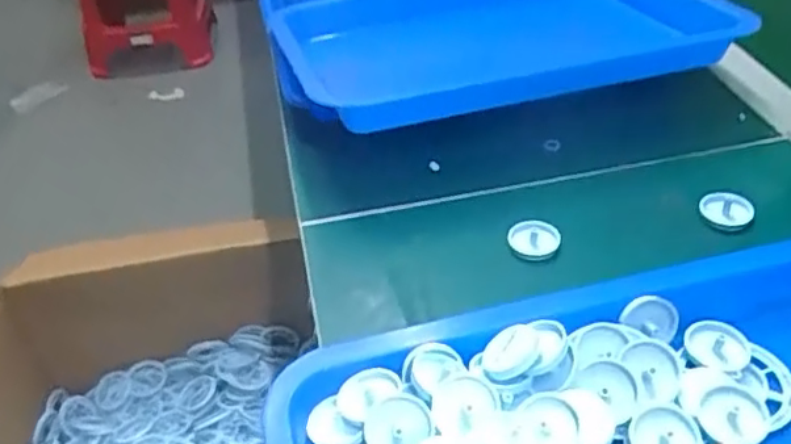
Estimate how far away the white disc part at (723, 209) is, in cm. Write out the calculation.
Edge pixels: (698, 210), (755, 210)
Physical span ≈ 3.6 cm
Span in the image = 755 − 698 = 57 px
Focal length ≈ 760 px
Distance = focal length × physical span ÷ span in the image = 760 × 3.6 ÷ 57 = 48.0 cm
